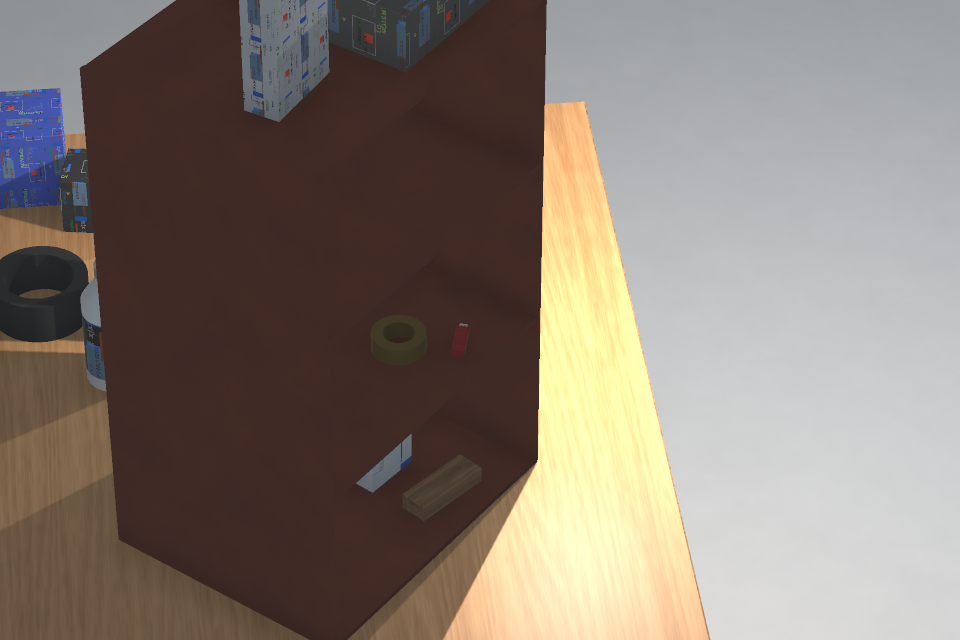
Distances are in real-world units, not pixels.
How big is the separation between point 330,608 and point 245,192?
0.47m

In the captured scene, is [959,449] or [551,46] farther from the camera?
[551,46]

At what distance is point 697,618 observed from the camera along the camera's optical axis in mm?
3463

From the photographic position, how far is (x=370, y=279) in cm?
325.2

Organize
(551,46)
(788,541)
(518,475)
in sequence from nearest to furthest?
(518,475) → (788,541) → (551,46)

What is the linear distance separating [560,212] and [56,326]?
589 mm

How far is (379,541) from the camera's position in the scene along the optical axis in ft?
11.61

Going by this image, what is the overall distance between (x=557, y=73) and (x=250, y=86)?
2192 millimetres

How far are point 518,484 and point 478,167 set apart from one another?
1.283 feet

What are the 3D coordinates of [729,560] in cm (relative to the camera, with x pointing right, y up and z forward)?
(31.5, -30.4, 445.6)

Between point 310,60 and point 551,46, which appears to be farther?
point 551,46

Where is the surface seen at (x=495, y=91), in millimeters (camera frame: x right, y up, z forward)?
(15, 218, 3375)

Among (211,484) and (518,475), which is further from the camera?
(518,475)

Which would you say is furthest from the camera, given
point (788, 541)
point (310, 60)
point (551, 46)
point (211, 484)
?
point (551, 46)

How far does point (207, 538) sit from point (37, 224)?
63.1 cm

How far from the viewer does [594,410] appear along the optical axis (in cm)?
370.3

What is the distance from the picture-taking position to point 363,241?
329.5cm

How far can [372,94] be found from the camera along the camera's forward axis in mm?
3150

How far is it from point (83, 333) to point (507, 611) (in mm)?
570

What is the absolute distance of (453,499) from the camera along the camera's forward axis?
11.756 ft

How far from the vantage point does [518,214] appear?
135.73 inches

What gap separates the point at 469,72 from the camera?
3.38 metres

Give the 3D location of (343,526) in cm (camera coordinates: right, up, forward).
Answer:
(-13.7, -20.8, 355.4)
